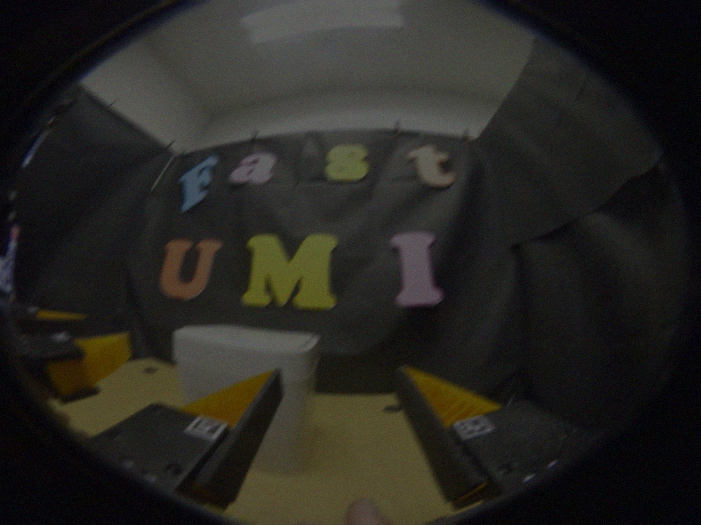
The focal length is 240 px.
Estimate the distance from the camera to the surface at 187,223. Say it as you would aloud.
eighty-nine centimetres

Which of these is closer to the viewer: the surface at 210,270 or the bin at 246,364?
the bin at 246,364

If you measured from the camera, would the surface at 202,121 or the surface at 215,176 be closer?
the surface at 215,176

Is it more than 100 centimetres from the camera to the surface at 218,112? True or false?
true

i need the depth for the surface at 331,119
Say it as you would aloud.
one hundred sixty-eight centimetres

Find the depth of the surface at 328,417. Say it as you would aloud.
fifty centimetres

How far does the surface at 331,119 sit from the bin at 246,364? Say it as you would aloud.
two hundred thirteen centimetres

